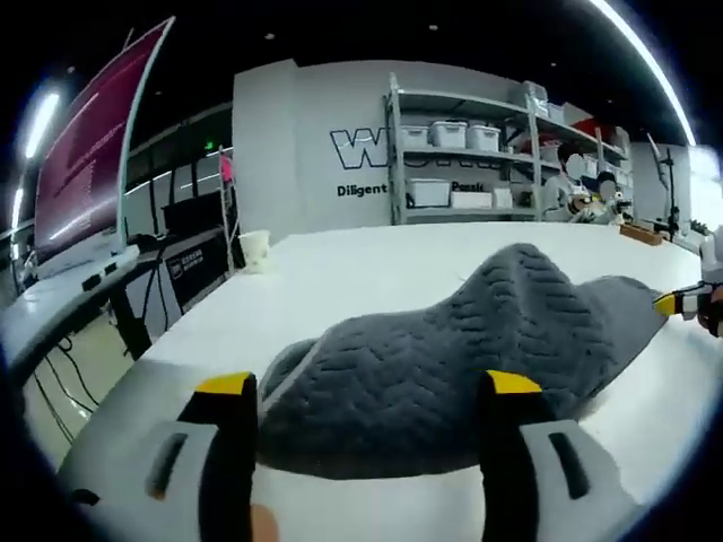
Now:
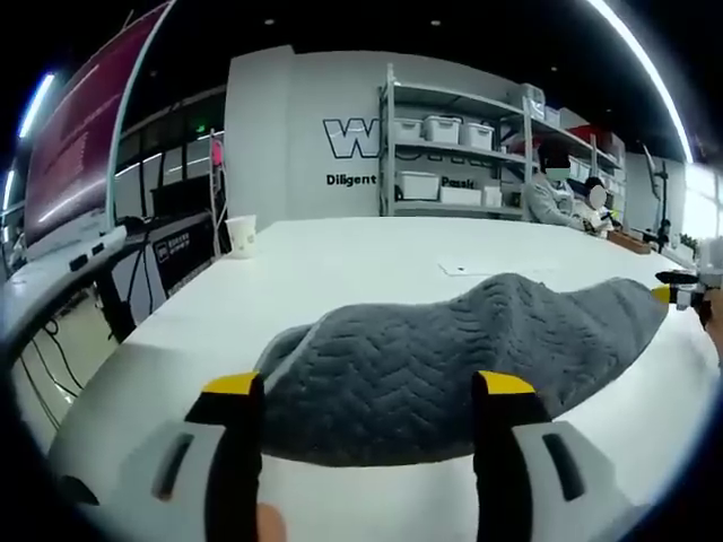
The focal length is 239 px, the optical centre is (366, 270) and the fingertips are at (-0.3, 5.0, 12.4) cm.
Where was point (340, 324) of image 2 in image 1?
[345, 338]
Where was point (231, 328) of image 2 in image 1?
[245, 343]
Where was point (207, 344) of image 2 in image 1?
[222, 360]
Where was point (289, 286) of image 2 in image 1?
[304, 299]
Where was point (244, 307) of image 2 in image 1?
[259, 322]
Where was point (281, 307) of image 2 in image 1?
[296, 321]
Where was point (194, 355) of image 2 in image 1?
[207, 369]
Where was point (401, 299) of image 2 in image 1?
[407, 307]
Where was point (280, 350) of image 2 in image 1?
[284, 366]
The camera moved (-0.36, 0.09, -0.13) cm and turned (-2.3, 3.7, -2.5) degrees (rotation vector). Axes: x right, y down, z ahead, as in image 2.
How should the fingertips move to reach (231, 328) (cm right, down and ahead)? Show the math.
Match in image 1: (245, 343)
Lens distortion: too large to triangulate
Depth ≈ 23.4 cm
Right of the camera ≈ -15.3 cm
Down from the camera ≈ 6.5 cm
Offset = (right, down, depth) − fingertips = (-15.3, 6.5, 23.4) − (-0.3, 5.0, 12.4) = (-15.0, 1.5, 11.0) cm
Between the fingers? no
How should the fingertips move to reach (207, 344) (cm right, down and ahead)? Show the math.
Match in image 1: (222, 360)
Lens distortion: too large to triangulate
Depth ≈ 20.1 cm
Right of the camera ≈ -16.6 cm
Down from the camera ≈ 7.8 cm
Offset = (right, down, depth) − fingertips = (-16.6, 7.8, 20.1) − (-0.3, 5.0, 12.4) = (-16.3, 2.8, 7.7) cm
Between the fingers? no
